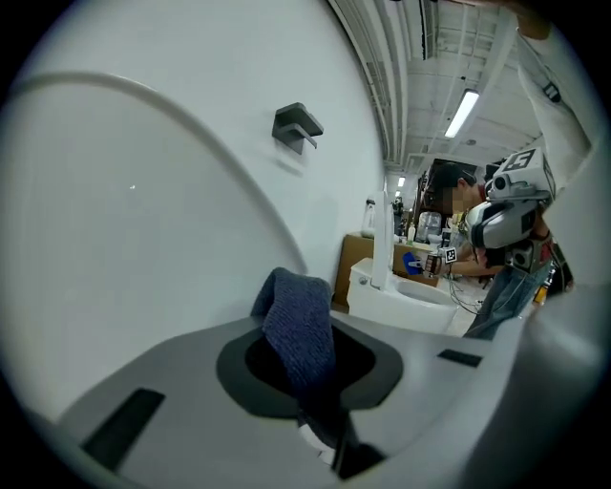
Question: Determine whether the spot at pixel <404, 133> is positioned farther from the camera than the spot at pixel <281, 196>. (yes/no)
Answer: yes

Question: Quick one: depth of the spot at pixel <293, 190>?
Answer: about 54.1 centimeters

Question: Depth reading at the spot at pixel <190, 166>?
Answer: about 23.4 centimeters

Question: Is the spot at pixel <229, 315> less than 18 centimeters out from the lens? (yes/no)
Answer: no

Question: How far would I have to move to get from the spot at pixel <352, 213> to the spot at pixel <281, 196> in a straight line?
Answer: about 103.3 centimeters

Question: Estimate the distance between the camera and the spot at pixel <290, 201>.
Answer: about 53.9 centimeters

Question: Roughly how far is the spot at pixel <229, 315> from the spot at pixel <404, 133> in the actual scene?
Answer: about 349.6 centimeters

